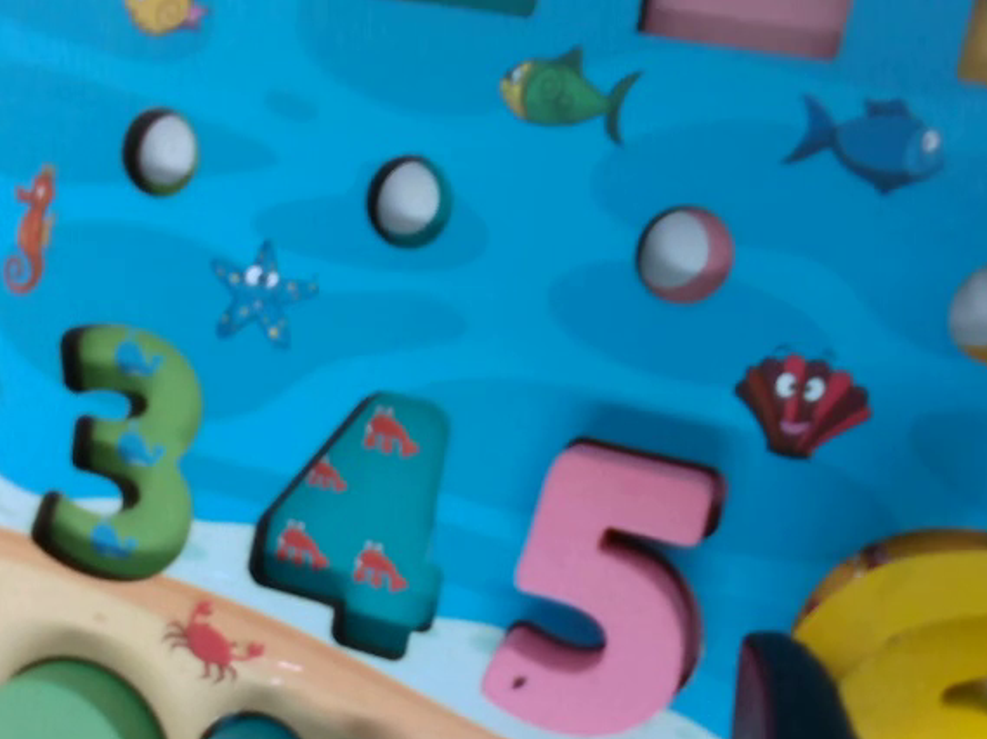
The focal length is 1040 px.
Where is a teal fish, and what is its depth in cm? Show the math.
Pixel: (550, 91)
Endpoints: (510, 72), (622, 104)
Size in the image = √((622 - 510)² + (104 - 72)²) = 116 px
True size ≈ 1.5 cm
Distance from the camera = focal length · true size / size in the image = 1040 · 1.5 / 116 = 13.4 cm
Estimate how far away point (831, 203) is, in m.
0.127
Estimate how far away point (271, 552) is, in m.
0.157
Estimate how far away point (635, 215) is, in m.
0.134
